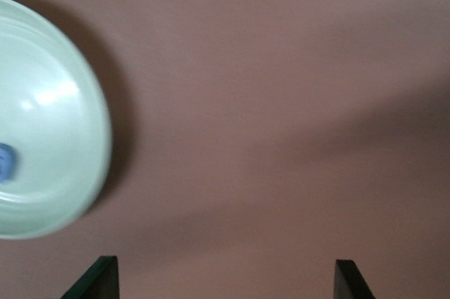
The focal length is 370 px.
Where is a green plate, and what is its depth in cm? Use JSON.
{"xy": [23, 91], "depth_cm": 29.9}
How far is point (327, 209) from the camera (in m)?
0.315
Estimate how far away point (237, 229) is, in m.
0.324
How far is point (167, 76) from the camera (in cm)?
29.5
